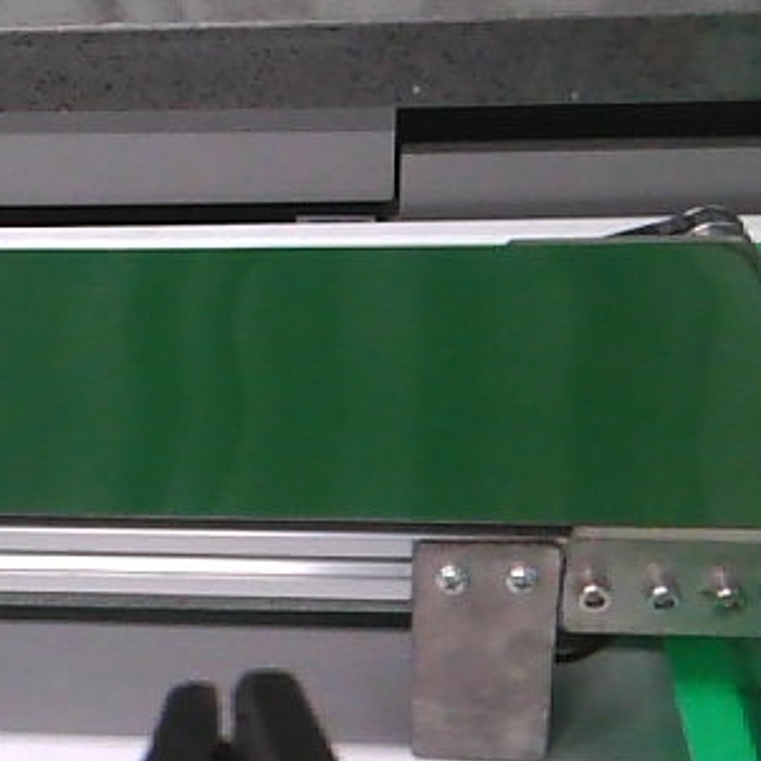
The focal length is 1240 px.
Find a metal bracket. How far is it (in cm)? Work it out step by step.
Position in the image: (486, 597)
Edges: (413, 651), (552, 651)
Apparent span = 552 − 413 = 139 px
True span ≈ 3.3 cm
Distance from the camera = focal length × true span ÷ apparent span = 1240 × 3.3 ÷ 139 = 29.4 cm
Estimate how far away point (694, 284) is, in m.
0.383
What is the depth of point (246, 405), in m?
0.337
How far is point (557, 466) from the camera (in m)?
0.305
